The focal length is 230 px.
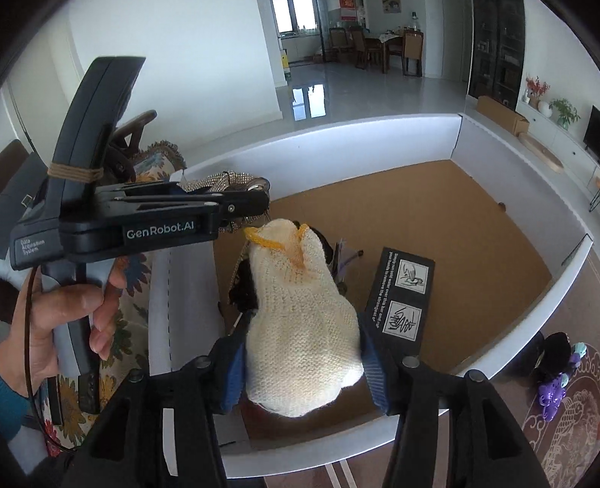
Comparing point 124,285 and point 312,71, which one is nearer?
point 124,285

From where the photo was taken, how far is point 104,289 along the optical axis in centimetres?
11.4

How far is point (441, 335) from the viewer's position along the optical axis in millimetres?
183

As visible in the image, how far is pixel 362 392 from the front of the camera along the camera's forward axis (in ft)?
0.551

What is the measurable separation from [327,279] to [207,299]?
0.485ft

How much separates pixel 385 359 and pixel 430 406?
0.095ft

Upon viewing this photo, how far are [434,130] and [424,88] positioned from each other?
3.226m

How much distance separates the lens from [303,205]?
317mm

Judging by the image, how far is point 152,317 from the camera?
0.137 meters

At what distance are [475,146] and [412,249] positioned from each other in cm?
25.2

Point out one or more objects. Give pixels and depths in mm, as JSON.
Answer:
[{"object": "black box", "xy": [404, 296], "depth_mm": 182}, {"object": "cream knit glove", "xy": [300, 319], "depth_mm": 101}]

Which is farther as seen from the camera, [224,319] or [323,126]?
[323,126]

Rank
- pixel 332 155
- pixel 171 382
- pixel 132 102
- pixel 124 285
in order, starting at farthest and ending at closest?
pixel 132 102 > pixel 332 155 > pixel 124 285 > pixel 171 382

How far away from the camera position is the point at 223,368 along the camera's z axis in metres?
0.071

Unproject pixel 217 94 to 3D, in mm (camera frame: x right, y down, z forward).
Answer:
(-611, -1122, 1404)

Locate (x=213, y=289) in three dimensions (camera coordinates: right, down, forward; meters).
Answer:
(-0.095, 0.049, 0.240)

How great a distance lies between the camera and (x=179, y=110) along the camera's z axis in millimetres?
1372

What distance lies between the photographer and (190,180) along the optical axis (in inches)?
10.23
